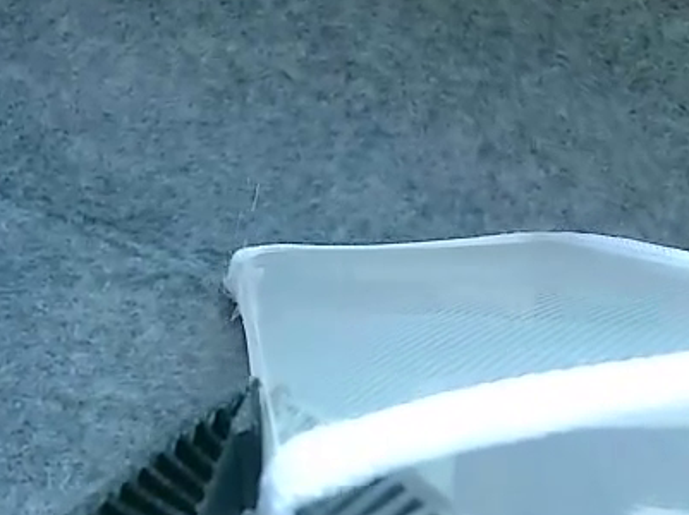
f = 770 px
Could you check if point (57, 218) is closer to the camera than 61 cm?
Yes.
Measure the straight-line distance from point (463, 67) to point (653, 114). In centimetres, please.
8.2
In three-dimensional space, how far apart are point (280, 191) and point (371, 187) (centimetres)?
3.7
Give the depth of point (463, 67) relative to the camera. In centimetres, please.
34.1
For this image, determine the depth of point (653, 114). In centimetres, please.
34.3
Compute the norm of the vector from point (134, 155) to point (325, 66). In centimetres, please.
8.9
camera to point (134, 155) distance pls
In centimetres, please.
31.1
